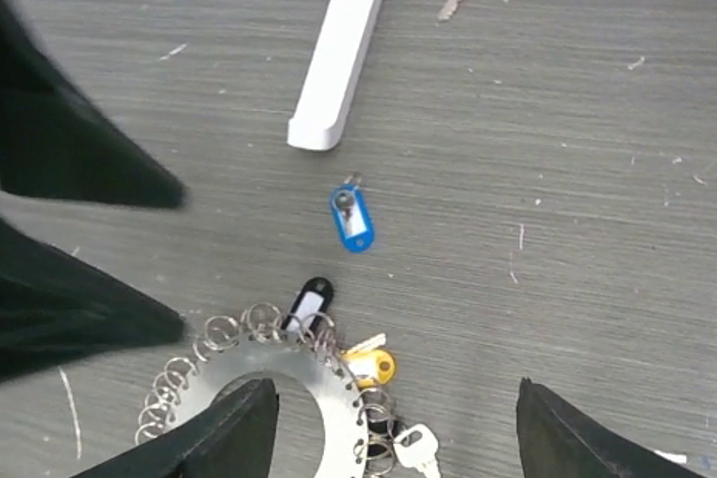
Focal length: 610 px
Down or up in the picture: which way must the blue-tagged key at <355, 227> go to end up at the yellow-tagged key at <372, 369>?
A) up B) down
B

Does the blue-tagged key at <355, 227> show up to the left of the hand in the frame?
A) No B) Yes
B

Would the gripper's fingertips be short of the yellow-tagged key at <372, 369> after a 30cm push forward?
A) Yes B) No
B

To avoid a collision with the yellow-tagged key at <372, 369>, should the gripper sidestep left or right?
A) right B) left
A

